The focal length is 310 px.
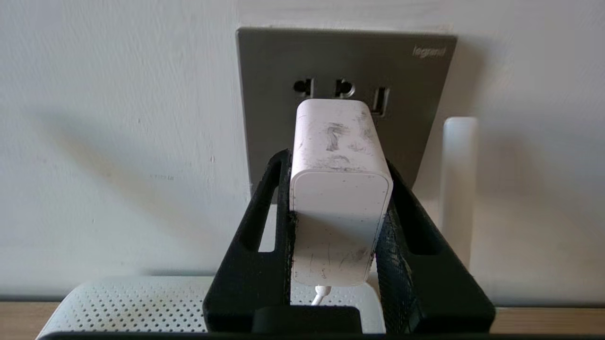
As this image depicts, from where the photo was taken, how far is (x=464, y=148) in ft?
0.51

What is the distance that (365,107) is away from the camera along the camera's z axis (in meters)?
0.13

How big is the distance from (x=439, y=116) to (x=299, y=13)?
83mm

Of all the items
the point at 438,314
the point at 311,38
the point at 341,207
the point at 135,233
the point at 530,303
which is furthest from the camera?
the point at 530,303

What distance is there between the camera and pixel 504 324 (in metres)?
0.22

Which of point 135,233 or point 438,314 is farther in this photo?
point 135,233

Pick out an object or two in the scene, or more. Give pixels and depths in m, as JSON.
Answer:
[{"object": "grey wall socket", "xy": [345, 62], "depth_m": 0.130}, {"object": "white adapter", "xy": [338, 189], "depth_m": 0.095}, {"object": "router", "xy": [142, 302], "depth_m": 0.197}]

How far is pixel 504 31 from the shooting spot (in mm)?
131

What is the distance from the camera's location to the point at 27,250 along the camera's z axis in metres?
0.21

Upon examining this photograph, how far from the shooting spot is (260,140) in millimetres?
151

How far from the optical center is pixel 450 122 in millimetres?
145

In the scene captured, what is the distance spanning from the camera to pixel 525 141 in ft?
0.53

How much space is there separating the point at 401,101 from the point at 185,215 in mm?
140

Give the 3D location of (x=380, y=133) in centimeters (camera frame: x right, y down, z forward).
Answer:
(3.8, -2.0, 15.0)

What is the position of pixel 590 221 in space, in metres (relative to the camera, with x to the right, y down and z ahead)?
(0.186, 0.030, 0.198)

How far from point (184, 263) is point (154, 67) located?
0.446 ft

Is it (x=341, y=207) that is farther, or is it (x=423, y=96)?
(x=423, y=96)

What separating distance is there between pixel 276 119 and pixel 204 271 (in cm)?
13.5
